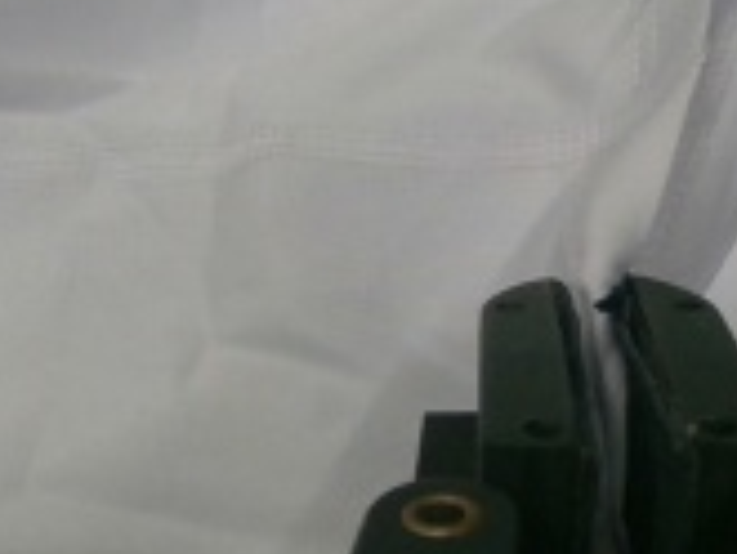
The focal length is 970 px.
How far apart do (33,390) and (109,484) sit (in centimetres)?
1.9

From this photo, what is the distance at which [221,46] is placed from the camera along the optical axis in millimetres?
166

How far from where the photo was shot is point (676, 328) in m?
0.092

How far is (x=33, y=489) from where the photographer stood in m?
0.104

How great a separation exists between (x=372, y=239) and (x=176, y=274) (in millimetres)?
25

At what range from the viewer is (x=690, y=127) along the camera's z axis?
0.129 m

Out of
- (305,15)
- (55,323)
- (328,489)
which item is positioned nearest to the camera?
(328,489)

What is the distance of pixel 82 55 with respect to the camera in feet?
0.545

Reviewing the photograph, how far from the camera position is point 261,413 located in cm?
10.9

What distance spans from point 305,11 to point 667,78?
6.4 cm

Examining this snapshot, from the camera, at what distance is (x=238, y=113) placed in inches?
5.71

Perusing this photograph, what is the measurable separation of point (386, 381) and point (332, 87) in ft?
0.175

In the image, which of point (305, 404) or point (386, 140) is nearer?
point (305, 404)

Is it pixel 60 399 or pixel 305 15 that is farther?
pixel 305 15

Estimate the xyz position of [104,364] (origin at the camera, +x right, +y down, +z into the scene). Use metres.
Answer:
(-0.030, 0.010, 0.118)

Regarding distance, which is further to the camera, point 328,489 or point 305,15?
point 305,15

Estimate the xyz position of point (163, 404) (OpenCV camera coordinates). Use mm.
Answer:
(-22, 14, 111)

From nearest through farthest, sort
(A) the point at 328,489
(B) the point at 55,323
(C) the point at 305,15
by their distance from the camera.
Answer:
(A) the point at 328,489
(B) the point at 55,323
(C) the point at 305,15

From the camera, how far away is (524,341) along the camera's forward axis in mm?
93

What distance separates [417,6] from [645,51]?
1.61 inches

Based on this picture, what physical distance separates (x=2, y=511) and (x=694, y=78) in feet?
0.340

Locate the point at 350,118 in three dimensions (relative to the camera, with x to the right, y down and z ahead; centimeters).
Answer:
(-0.2, -2.2, 13.8)

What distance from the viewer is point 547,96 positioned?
0.135 metres
